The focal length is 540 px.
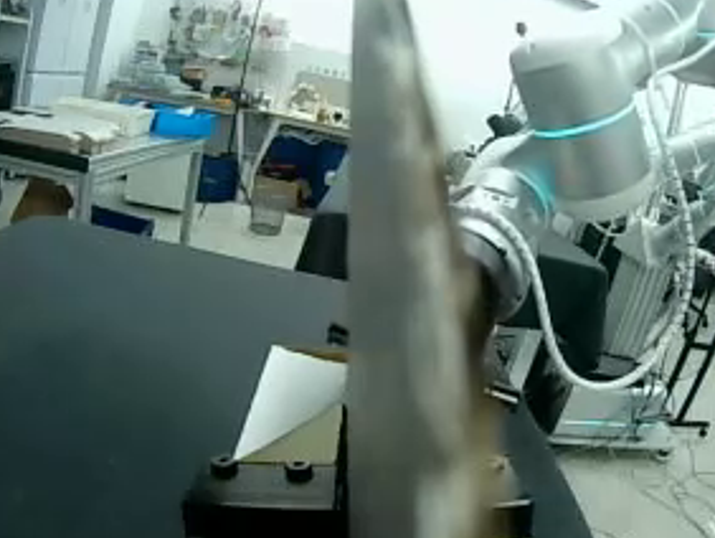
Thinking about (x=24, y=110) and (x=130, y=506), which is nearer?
(x=130, y=506)

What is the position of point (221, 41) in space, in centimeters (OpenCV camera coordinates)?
(-121.5, -200.4, 433.6)

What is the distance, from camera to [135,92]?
4123mm

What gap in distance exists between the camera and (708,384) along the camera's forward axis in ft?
8.10

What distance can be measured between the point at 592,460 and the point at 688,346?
61.7 cm

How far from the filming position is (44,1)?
9.322 feet

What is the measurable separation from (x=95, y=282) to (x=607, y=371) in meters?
1.59

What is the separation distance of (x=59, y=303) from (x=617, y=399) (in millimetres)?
1676

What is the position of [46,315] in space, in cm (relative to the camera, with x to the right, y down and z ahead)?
(-31.1, 5.3, 47.2)

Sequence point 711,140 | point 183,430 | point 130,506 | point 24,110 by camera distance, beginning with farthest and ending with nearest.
point 24,110 → point 711,140 → point 183,430 → point 130,506

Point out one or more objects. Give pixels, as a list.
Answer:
- cardboard panel (396, 361)

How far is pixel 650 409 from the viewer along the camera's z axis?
1.65 m

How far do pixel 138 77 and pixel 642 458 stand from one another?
14.719ft

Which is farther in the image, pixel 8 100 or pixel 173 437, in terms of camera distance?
pixel 8 100

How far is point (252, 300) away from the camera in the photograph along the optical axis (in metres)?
0.64

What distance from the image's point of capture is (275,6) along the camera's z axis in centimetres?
426.5

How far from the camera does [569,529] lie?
34.7 cm

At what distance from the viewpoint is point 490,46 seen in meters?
4.26
